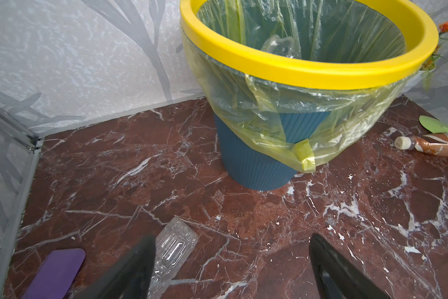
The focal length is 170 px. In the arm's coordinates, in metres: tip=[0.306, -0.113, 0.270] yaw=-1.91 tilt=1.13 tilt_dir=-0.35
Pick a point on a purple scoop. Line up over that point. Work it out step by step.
Purple scoop: pixel (51, 282)
Going straight down, the gripper lands at: (228, 272)
Gap right in the image ≈ -0.286 m
Gap up in the image ≈ -0.014 m
Image right, in the arm's axes = (cos(yaw), sin(yaw)) = (cos(-1.91), sin(-1.91)) = (-0.333, -0.943)
Image up, in the arm's axes = (-sin(yaw), cos(yaw)) = (0.943, -0.333)
Move = gap right · image right + gap up · image up = -0.286 · (-0.333, -0.943) + (-0.014) · (0.943, -0.333) = (0.082, 0.274) m
Goal = tip + move = (0.306, -0.113) + (0.082, 0.274) = (0.388, 0.161) m
Distance to move = √(0.082² + 0.274²) = 0.286 m
Already lined up (within 0.02 m)? 0.286 ≥ 0.02, so no
